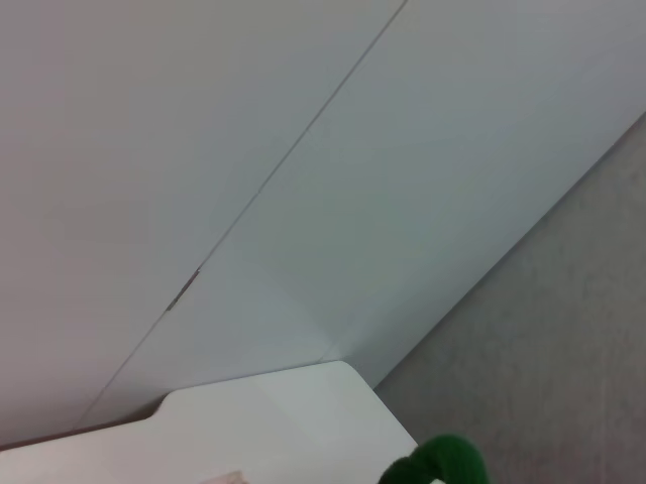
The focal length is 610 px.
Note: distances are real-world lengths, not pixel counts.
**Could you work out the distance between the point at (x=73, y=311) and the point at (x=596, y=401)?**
Around 91.0 centimeters.

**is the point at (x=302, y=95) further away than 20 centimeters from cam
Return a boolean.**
True

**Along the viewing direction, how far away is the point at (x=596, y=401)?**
Around 103.5 centimeters.

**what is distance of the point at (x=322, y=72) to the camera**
Around 40.2 centimeters.

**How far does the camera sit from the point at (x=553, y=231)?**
Around 107.6 centimeters.

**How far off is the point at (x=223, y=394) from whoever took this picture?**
Around 65.4 centimeters.

